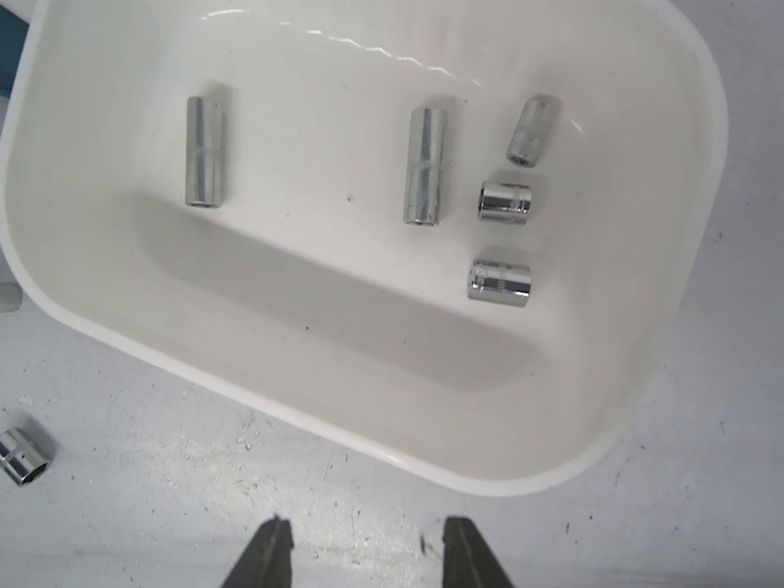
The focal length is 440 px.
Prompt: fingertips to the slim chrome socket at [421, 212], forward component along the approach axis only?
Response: Approx. 13.6 cm

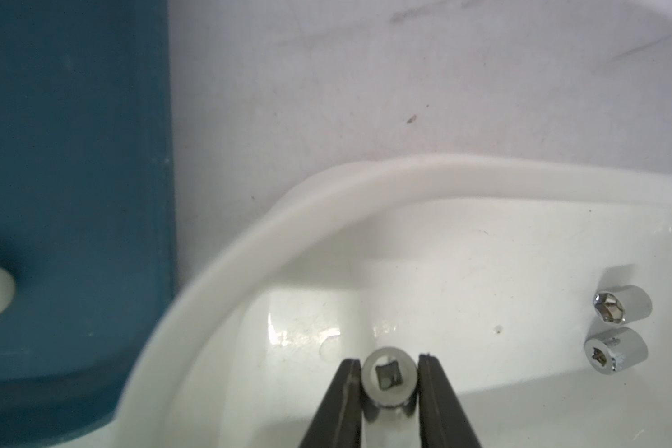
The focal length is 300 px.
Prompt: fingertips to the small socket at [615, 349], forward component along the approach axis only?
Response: Approx. 4.4 cm

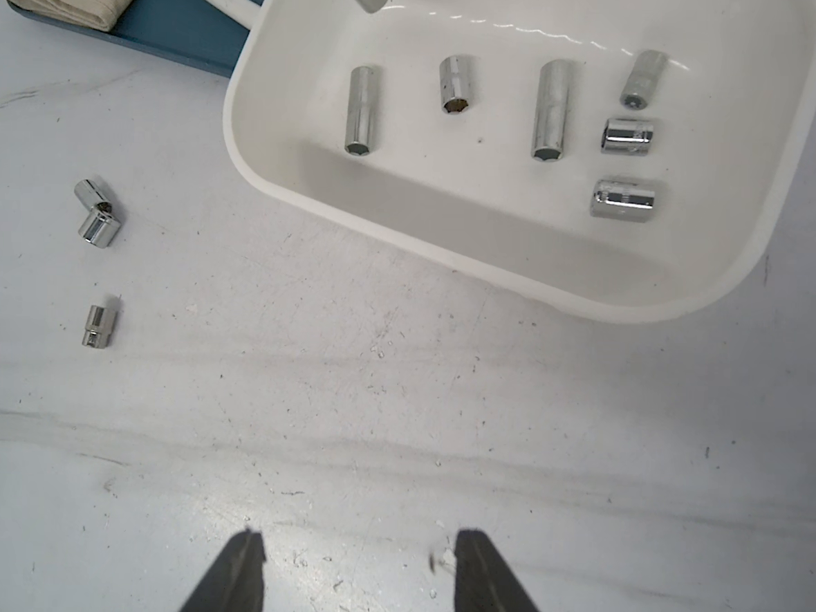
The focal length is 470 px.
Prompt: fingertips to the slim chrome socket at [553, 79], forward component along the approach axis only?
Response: Approx. 21.7 cm

